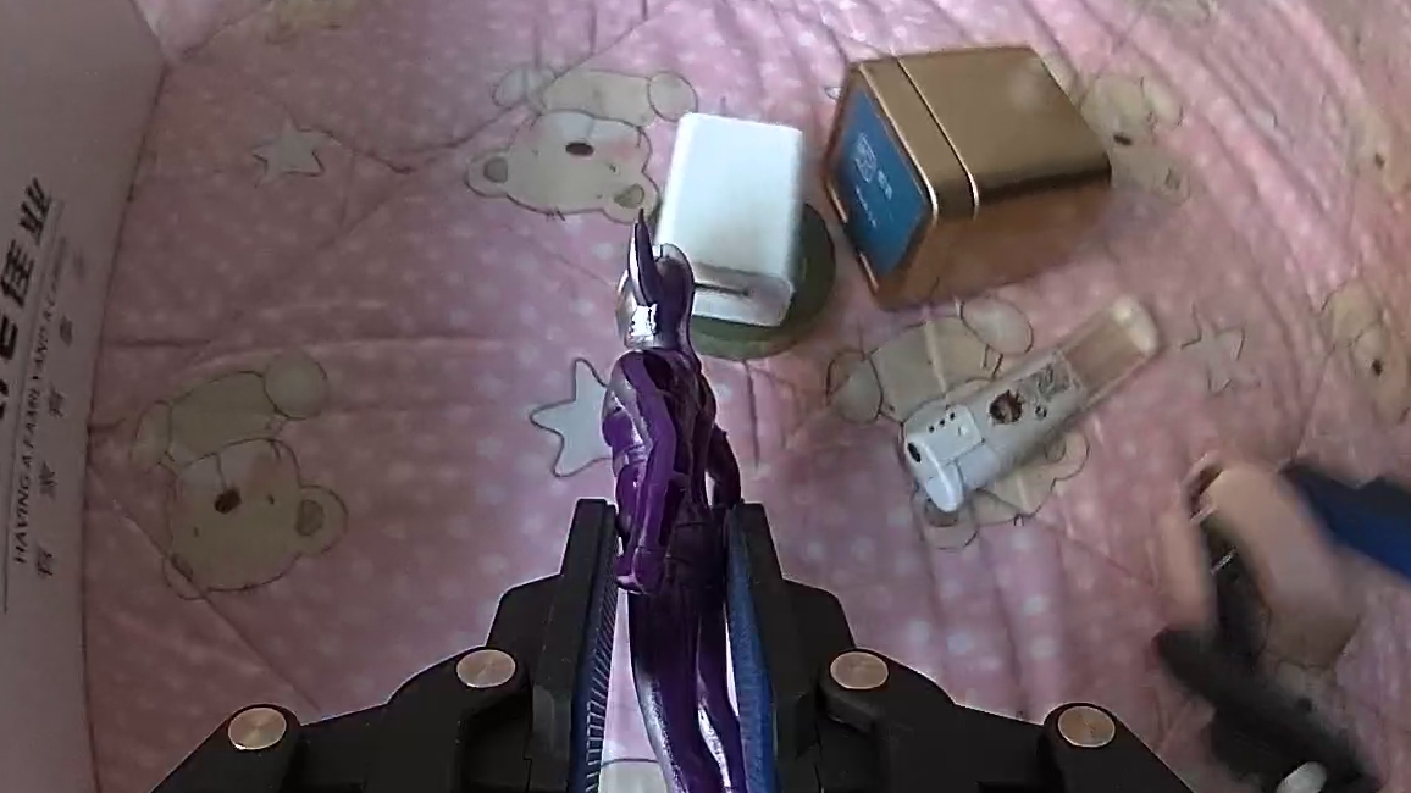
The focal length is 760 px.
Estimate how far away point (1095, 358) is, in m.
0.17
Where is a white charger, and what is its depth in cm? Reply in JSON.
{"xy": [735, 203], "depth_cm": 15.8}
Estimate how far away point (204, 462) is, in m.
0.16
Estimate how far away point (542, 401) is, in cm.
16.8
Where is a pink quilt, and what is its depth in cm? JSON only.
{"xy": [381, 203], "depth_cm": 19.3}
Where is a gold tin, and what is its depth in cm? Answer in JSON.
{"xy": [979, 156], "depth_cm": 14.6}
